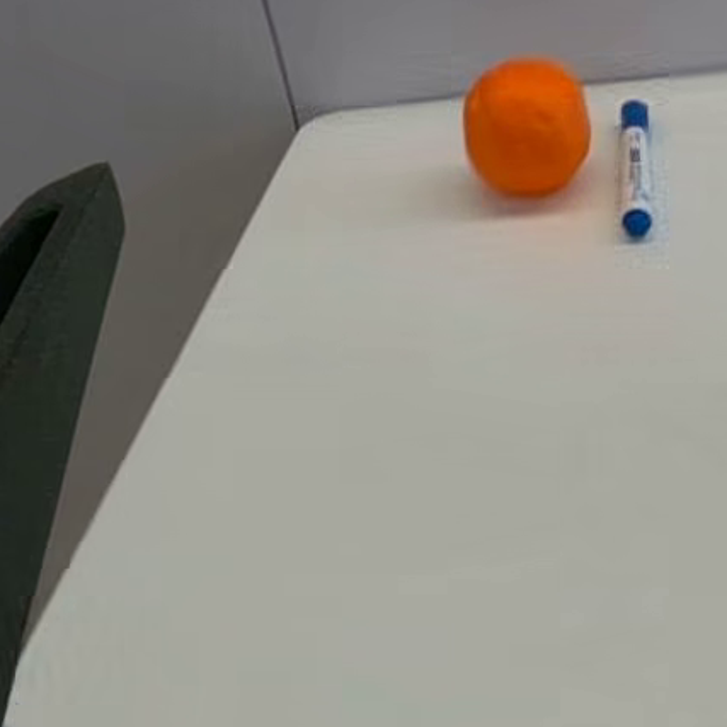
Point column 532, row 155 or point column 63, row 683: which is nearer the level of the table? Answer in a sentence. It's point column 63, row 683.
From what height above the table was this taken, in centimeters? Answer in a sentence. It's 31.4 centimeters up.
